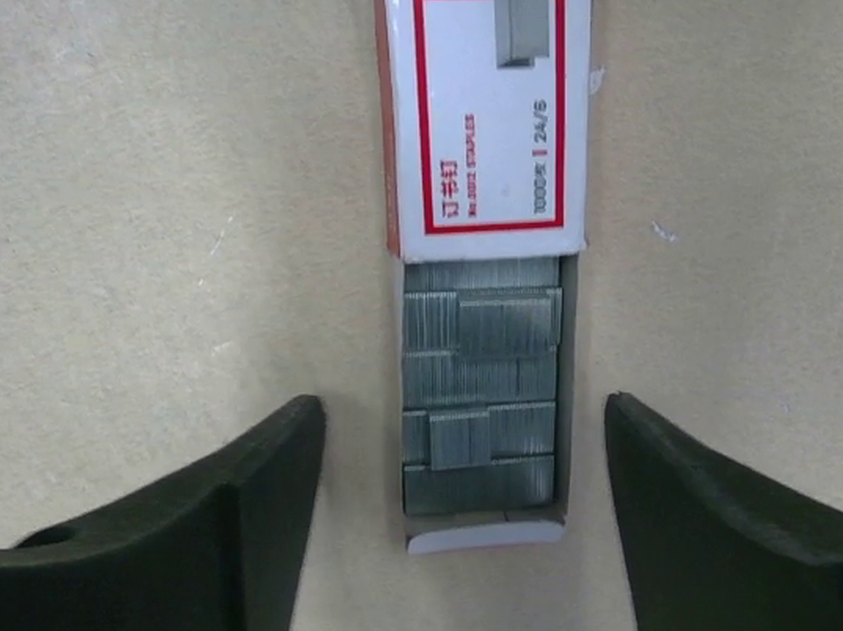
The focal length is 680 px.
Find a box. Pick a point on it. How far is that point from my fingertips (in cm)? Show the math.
Where the fingertips would meet: at (462, 406), depth ≈ 15.0 cm
Box: at (482, 66), depth ≈ 12.3 cm
Forward = object depth − fingertip depth = 12.3 − 15.0 = -2.7 cm
Right of the fingertips ≈ 0.4 cm
Down from the fingertips ≈ -6.4 cm
Total distance = √(forward² + right² + down²) = √((-2.7)² + 0.4² + (-6.4)²) = 7.0 cm
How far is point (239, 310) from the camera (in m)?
0.146
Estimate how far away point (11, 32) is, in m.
0.126
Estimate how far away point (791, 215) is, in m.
0.155
